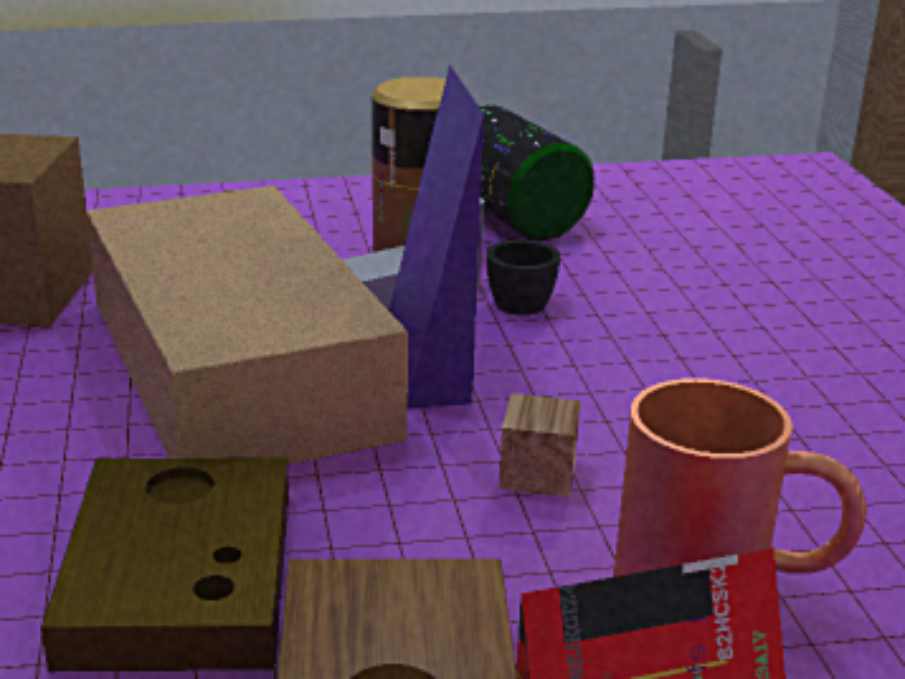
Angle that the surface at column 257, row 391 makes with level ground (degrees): 90
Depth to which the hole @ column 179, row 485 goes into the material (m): 0.006
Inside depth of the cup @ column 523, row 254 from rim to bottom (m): 0.029
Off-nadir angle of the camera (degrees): 63
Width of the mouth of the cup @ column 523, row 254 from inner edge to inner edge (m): 0.040
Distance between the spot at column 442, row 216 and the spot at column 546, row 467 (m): 0.158
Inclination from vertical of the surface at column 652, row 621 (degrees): 25
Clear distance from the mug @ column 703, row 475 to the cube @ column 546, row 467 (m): 0.051
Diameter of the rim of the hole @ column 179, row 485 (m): 0.033
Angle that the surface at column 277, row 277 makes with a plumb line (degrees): 90
